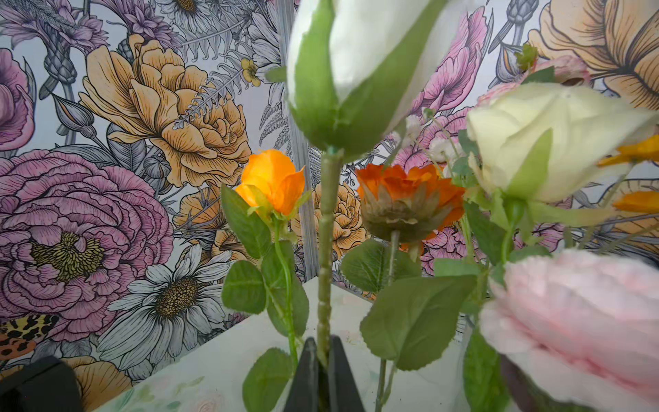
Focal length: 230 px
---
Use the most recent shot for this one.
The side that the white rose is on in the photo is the right.
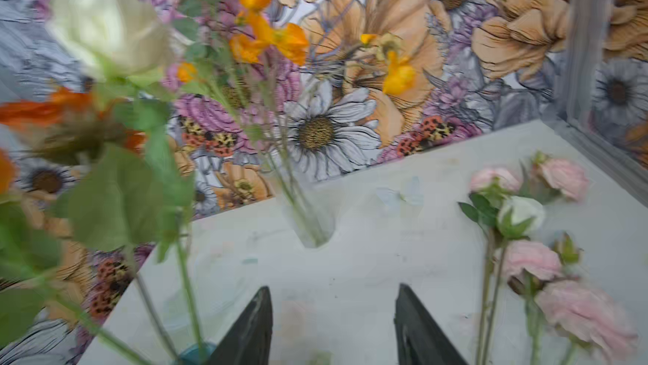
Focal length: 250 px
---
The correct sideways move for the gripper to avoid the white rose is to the right.
